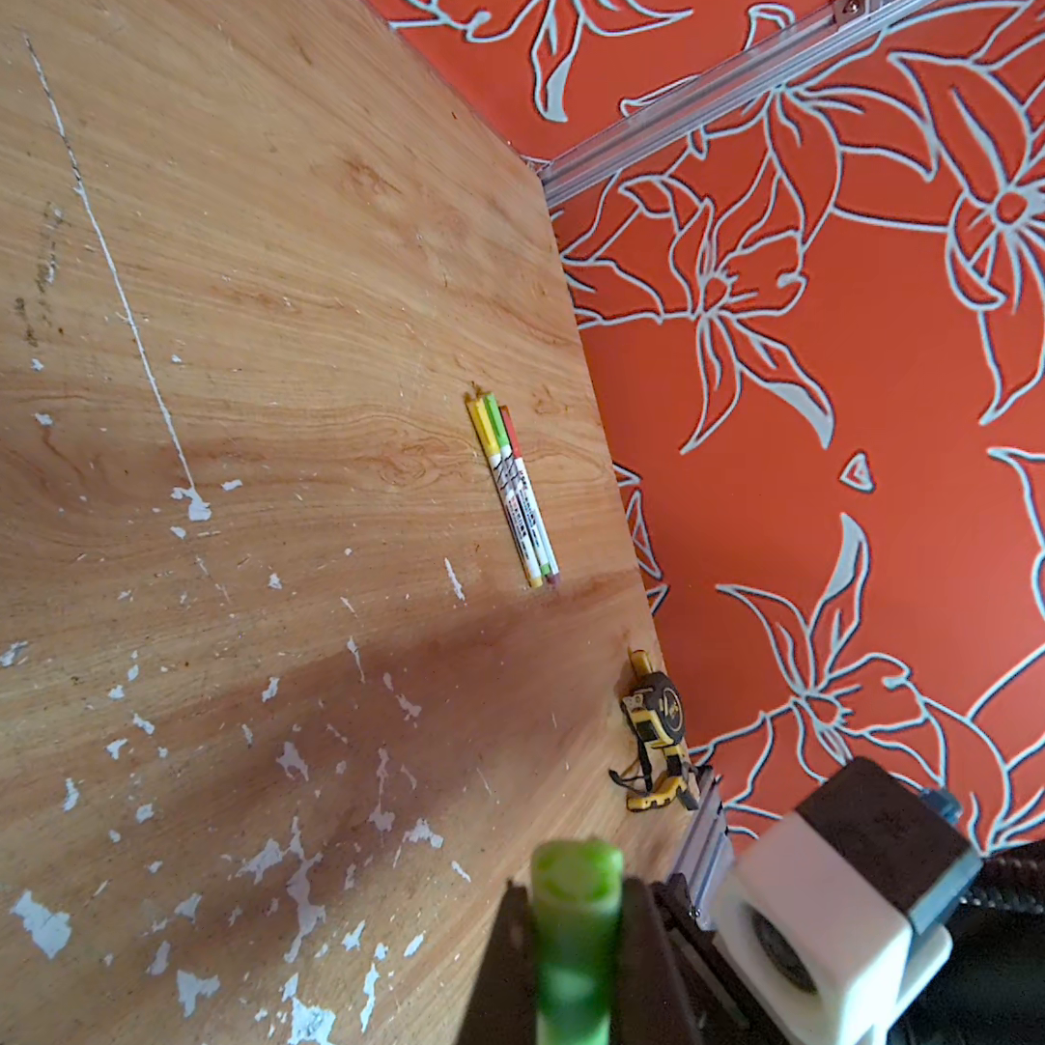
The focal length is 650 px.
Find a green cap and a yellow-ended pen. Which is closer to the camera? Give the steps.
Green cap: at (576, 868), depth ≈ 8.5 cm
Yellow-ended pen: at (479, 413), depth ≈ 48.4 cm
Compare the depths: 8.5 < 48.4
Closer to the camera: green cap
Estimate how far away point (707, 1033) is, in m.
0.174
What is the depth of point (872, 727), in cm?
75.6
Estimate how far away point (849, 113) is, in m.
0.712
